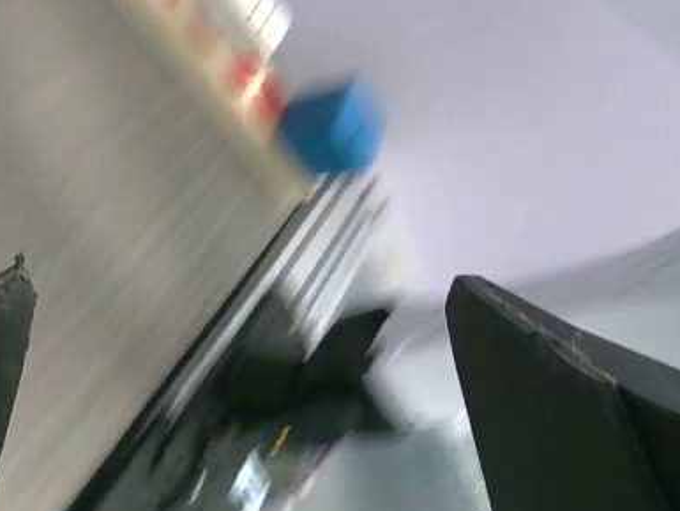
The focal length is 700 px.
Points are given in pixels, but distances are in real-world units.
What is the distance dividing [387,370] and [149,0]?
323mm

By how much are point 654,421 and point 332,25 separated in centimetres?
62.3

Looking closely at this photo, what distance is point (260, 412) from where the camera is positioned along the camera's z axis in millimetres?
508

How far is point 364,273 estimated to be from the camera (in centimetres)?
76.1

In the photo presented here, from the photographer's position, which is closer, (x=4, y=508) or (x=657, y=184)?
(x=4, y=508)

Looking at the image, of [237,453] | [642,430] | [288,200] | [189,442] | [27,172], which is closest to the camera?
[642,430]

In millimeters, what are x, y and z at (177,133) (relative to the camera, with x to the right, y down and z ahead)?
(-126, -94, 524)

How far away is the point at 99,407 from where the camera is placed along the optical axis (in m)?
0.432

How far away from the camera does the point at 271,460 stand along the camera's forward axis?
0.576 m

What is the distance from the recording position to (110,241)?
1.486ft

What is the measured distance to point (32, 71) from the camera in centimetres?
40.8

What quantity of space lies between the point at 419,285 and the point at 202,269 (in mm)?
355

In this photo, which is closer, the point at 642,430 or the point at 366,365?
the point at 642,430

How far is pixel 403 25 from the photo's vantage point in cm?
63.8

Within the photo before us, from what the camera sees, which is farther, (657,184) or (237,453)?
(657,184)

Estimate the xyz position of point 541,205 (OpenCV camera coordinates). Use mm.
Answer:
(199, -51, 719)

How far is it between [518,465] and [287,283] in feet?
1.684

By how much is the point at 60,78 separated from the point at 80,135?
3.9cm

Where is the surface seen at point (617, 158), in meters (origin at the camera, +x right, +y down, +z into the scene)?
(0.254, -0.091, 0.665)

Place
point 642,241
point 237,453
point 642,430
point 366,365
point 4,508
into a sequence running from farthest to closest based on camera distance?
point 642,241, point 237,453, point 366,365, point 4,508, point 642,430

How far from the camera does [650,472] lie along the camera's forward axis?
0.273 ft

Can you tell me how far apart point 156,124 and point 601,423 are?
0.459 metres

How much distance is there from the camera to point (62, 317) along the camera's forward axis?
1.355ft
